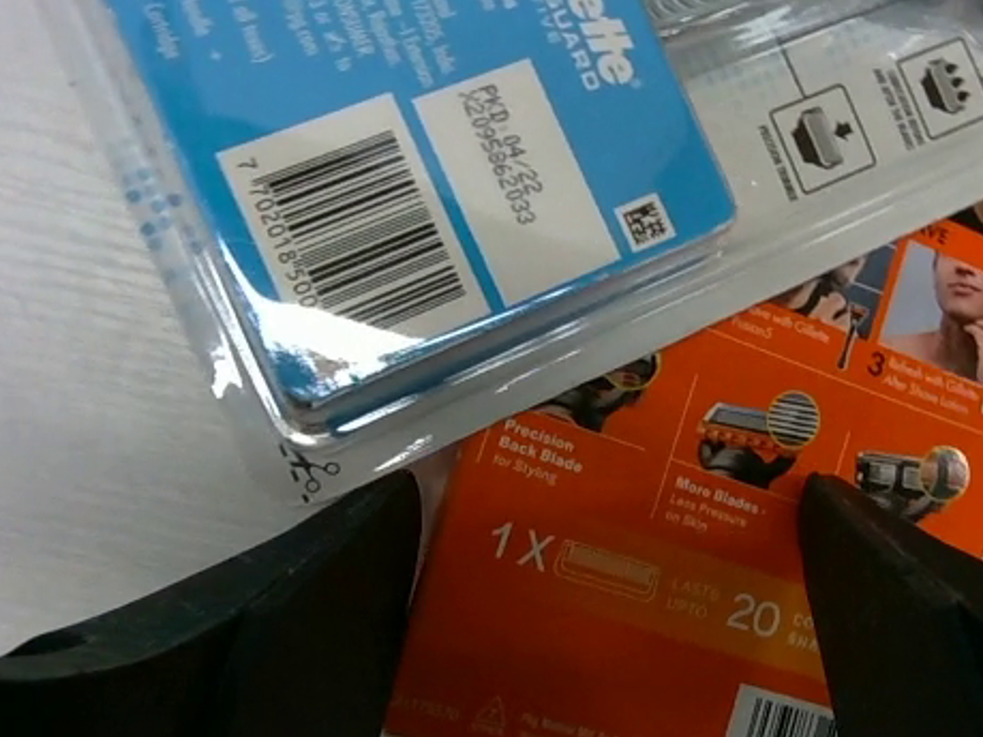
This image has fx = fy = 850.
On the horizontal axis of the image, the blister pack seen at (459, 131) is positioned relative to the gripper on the left.
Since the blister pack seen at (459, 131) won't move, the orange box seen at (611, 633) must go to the left in the image to meet it.
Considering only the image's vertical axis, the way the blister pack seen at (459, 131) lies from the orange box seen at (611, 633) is up.
